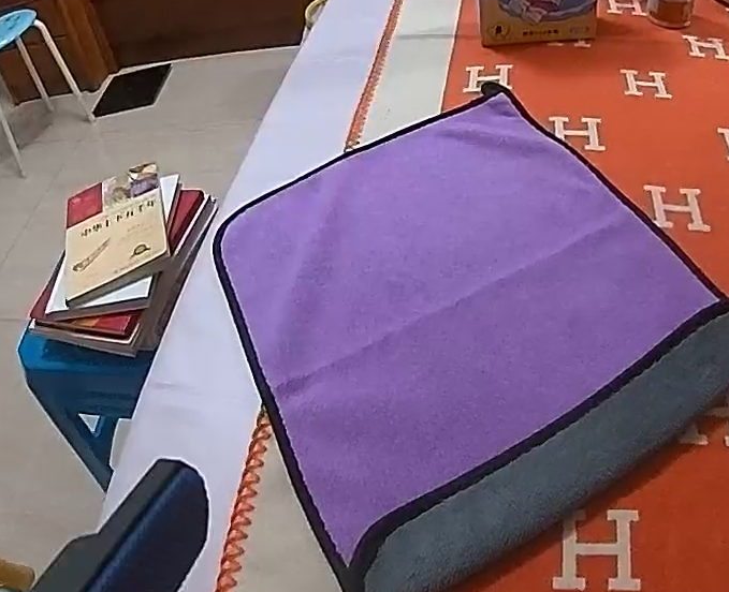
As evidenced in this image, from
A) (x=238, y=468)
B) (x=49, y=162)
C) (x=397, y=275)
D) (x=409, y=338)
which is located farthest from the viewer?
(x=49, y=162)

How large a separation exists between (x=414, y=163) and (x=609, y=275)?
7.38 inches

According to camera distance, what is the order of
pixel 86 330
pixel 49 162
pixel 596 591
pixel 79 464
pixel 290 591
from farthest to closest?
pixel 49 162 → pixel 79 464 → pixel 86 330 → pixel 290 591 → pixel 596 591

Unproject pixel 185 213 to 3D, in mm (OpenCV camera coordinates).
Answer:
(-247, -109, 878)

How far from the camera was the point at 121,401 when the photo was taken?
2.794ft

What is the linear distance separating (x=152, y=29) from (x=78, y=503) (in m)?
1.766

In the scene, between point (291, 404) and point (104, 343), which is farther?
point (104, 343)

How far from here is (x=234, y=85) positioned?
216.0 cm

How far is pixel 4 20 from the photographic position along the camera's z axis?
1.901 m

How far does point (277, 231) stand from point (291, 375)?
13.5cm

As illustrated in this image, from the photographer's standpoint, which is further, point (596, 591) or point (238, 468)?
point (238, 468)

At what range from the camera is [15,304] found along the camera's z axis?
1.662 meters

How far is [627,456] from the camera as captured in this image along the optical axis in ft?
1.066

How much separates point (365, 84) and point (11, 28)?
5.950 ft

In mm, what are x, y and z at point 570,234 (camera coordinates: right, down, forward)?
(144, -43, 447)

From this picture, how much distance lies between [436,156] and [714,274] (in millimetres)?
238

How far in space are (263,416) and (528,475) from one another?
166 mm

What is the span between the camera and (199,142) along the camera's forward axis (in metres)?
1.975

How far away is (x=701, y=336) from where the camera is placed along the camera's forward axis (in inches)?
13.98

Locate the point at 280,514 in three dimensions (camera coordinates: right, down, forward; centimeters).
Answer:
(-5.0, 12.2, 35.9)

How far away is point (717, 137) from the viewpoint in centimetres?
49.8

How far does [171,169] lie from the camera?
74.89 inches

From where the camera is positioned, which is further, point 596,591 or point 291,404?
point 291,404
